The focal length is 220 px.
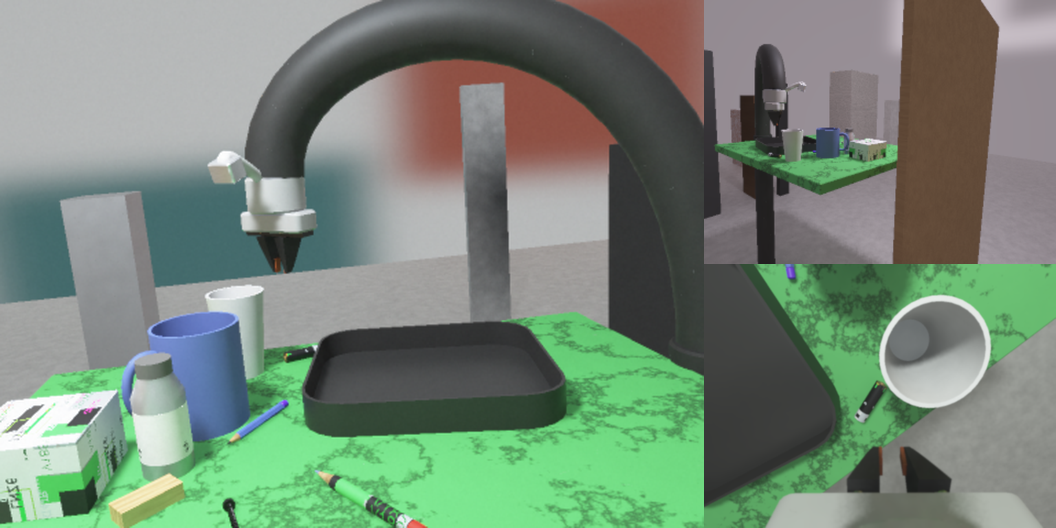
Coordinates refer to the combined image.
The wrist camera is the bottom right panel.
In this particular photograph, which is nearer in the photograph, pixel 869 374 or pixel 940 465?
pixel 869 374

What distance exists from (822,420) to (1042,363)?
1.13 m

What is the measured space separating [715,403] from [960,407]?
1014 mm

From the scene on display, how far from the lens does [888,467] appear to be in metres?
1.18

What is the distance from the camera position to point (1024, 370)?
3.334 feet

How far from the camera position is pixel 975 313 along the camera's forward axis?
0.415 ft

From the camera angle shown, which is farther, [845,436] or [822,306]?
[845,436]

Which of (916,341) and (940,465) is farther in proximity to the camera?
(940,465)

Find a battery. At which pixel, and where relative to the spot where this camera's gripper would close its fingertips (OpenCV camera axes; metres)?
[870,401], offset (-0.017, -0.031, 0.097)

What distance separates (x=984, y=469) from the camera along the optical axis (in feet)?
3.95

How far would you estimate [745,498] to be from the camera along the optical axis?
0.29 metres

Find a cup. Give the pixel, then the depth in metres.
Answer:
[935, 351], 0.210 metres

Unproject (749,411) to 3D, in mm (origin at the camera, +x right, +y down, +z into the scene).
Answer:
(-151, 18, 249)

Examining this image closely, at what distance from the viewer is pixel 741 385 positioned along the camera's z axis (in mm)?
239

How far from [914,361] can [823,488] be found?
0.686 ft

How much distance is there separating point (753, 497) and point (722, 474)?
52mm

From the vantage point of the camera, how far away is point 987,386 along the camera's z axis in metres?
1.04

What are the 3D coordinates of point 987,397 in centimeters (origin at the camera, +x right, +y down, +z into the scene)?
(52.7, 0.5, 105.6)

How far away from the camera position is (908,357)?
0.767 feet
